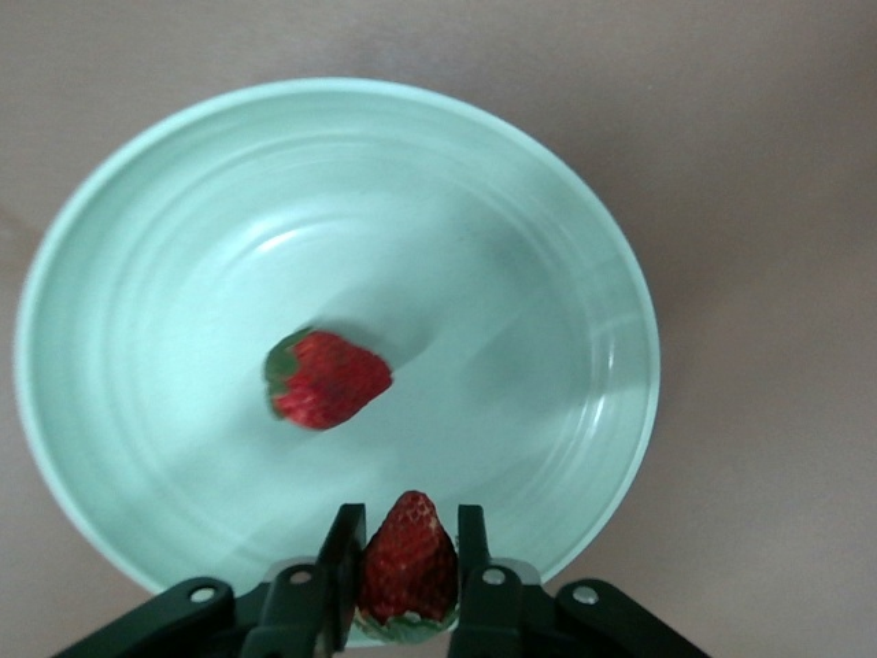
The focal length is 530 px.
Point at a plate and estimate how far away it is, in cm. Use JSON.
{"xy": [576, 233], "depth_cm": 16.4}
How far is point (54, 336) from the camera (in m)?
0.16
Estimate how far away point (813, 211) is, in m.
0.19
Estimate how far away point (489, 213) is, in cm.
16.9
